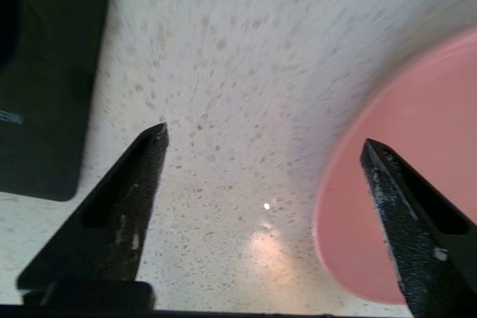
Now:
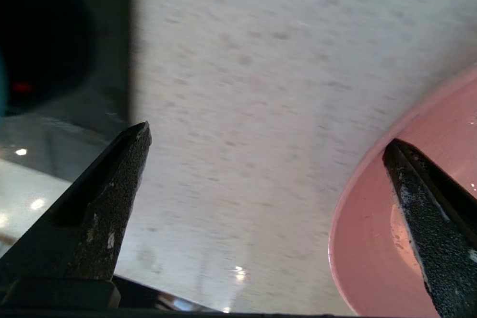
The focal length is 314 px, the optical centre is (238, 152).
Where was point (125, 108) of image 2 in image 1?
[90, 92]
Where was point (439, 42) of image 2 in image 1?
[364, 37]
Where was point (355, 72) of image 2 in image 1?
[307, 59]
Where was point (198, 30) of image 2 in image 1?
[176, 15]
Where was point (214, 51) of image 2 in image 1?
[190, 36]
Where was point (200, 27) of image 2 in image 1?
[178, 12]
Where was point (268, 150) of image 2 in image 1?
[234, 132]
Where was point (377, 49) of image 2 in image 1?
[323, 40]
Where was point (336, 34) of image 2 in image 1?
[294, 27]
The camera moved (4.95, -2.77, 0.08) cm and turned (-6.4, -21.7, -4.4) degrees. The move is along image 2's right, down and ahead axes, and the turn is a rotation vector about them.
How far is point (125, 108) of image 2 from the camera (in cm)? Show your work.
In image 1: (90, 92)
Lens distortion: small
With the camera's turn undone = (90, 92) rotated by (6.4, 21.7, 4.4) degrees = (222, 56)
Parallax in x = 222 - 125 = 97 px
Pixels from centre = 222 - 238 = -16 px
Depth = (focal length * move right - pixels from centre * move ahead) / parallax = (314 * 4.95 - (-16) * 0.08) / 97 = (1554.3 - (-1.28)) / 97 = 1555.58 / 97 = 16.0 cm
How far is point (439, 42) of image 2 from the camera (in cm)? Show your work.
In image 1: (364, 37)
Lens distortion: small
With the camera's turn undone = (364, 37) rotated by (6.4, 21.7, 4.4) degrees = (566, -28)
Parallax in x = 566 - 439 = 127 px
Pixels from centre = 566 - 238 = 328 px
Depth = (focal length * move right - pixels from centre * move ahead) / parallax = (314 * 4.95 - 328 * 0.08) / 127 = (1554.3 - 26.24) / 127 = 1528.06 / 127 = 12.0 cm
